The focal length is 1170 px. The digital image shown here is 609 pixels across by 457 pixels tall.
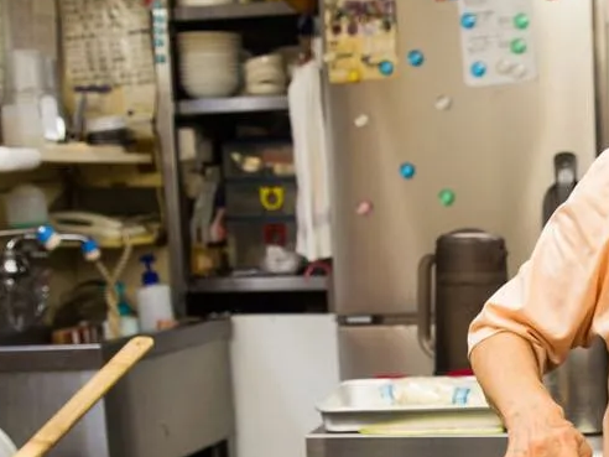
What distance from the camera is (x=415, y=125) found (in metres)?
3.89

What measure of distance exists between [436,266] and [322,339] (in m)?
1.23

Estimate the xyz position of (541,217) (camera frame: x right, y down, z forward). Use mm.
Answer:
(763, -39, 3718)

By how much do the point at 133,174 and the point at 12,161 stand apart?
106cm

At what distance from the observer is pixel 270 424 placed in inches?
178

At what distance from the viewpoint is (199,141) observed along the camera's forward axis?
4.60m

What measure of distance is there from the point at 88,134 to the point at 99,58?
0.40 metres

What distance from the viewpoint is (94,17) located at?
4670 millimetres

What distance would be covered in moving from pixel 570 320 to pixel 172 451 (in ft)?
8.37

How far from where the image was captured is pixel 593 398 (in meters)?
2.64

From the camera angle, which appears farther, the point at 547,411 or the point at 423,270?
the point at 423,270

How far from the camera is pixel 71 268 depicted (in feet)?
14.9

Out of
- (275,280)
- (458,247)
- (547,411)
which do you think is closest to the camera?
(547,411)

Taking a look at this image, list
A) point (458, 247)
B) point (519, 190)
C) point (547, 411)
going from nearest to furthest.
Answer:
1. point (547, 411)
2. point (458, 247)
3. point (519, 190)

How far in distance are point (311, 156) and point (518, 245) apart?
0.85 m

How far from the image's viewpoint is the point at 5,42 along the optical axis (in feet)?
14.0

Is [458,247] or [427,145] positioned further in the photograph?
[427,145]

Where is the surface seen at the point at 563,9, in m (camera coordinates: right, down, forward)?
(0.83, -0.71, 3.74)

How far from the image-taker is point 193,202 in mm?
4665

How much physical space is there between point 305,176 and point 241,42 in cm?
69

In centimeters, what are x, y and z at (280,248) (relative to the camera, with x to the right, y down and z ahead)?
(-9, 8, 458)

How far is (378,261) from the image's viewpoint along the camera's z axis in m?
3.96

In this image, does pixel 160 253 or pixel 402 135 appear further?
pixel 160 253
